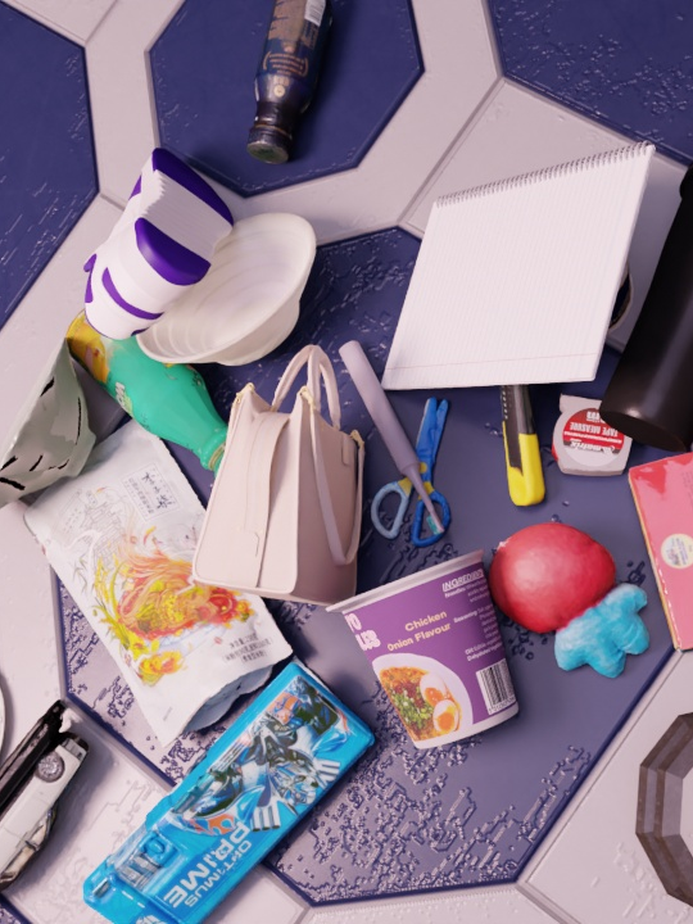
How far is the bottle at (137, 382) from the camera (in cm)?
102.3
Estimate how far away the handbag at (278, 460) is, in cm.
90.5
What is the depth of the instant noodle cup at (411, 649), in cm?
88.6
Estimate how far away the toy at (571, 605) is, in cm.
89.6
